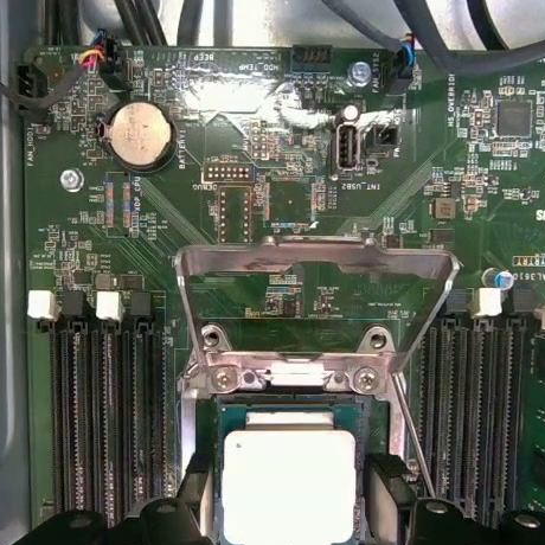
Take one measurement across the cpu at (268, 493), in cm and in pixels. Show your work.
True span ~ 4.4 cm
Endpoints: (221, 494), (355, 492)
Apparent span = sqrt((355 - 221)**2 + (494 - 492)**2) = 134 px
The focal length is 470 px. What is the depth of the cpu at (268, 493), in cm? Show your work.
Depth = focal length * true span / apparent span = 470 * 4.4 / 134 = 15.4 cm
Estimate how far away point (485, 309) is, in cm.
14.1
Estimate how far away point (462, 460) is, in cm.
16.2
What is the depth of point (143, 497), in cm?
16.2
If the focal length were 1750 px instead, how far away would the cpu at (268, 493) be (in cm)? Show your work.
Depth = focal length * true span / apparent span = 1750 * 4.4 / 134 = 57.5 cm
